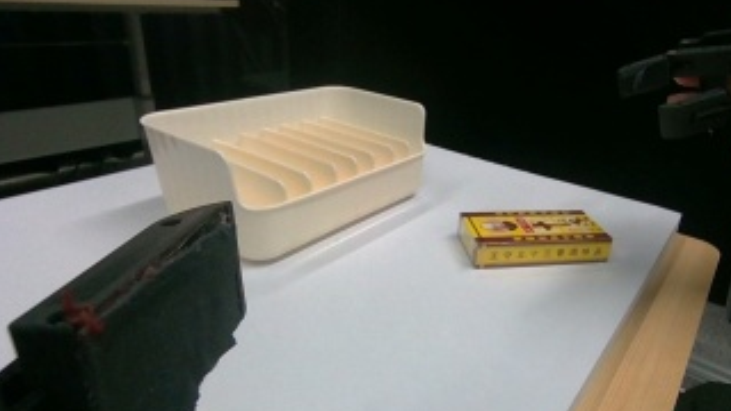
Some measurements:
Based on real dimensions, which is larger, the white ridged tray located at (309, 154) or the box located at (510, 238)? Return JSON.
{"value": "white ridged tray"}

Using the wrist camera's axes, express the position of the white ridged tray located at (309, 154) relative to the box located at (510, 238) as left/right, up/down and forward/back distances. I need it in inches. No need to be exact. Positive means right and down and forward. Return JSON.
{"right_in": -7, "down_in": -3, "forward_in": 2}

